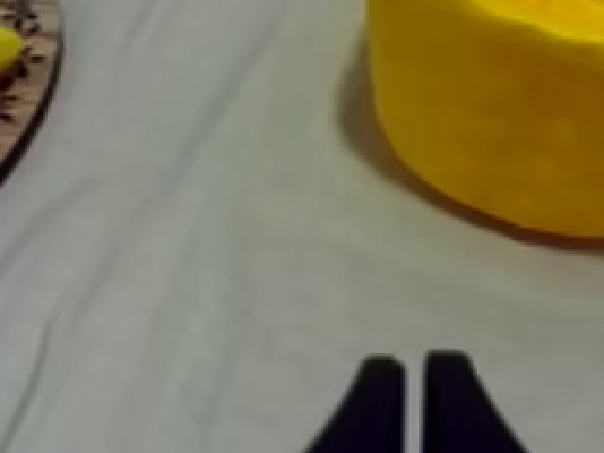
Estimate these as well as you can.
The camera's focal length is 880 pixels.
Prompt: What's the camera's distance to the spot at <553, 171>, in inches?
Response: About 12.5 in.

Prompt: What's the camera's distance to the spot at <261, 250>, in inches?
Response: About 13.0 in.

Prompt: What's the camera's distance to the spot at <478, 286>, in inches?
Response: About 13.1 in.

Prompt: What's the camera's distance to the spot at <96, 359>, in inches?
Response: About 11.6 in.

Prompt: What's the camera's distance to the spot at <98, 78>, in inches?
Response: About 15.1 in.

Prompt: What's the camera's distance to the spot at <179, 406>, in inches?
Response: About 11.2 in.

